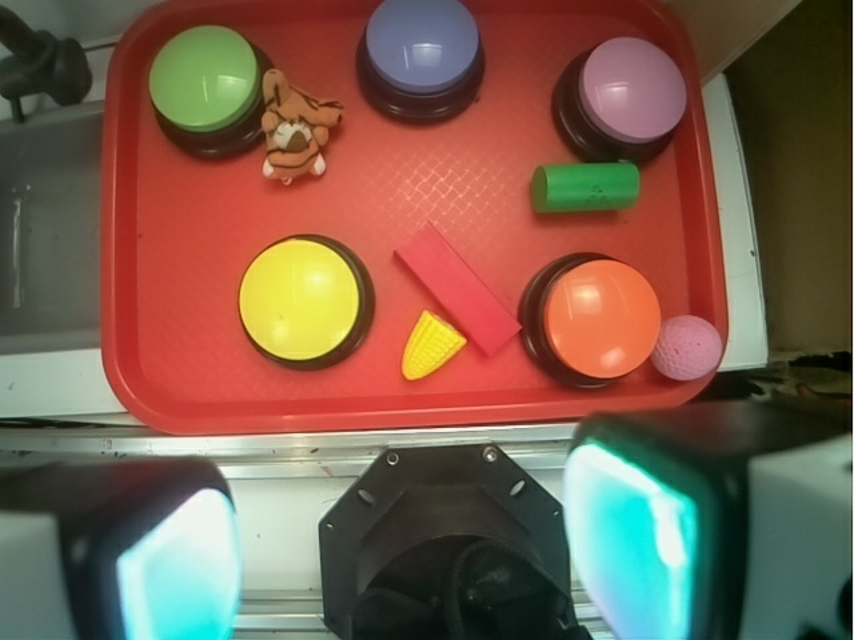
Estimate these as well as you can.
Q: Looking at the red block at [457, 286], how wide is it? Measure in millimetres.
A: 29 mm
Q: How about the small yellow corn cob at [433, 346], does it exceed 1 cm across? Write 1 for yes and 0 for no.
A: 1
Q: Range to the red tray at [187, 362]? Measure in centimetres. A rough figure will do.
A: 28 cm
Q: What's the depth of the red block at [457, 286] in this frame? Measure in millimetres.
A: 280 mm
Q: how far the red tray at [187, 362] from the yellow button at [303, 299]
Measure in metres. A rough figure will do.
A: 0.10 m
